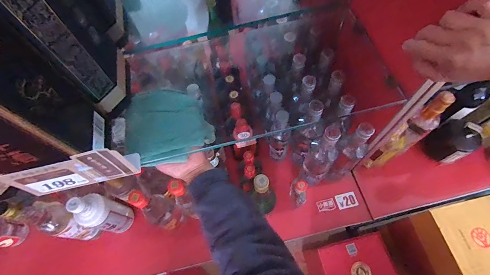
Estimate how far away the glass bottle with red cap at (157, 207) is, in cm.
60.8
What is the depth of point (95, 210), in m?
0.609
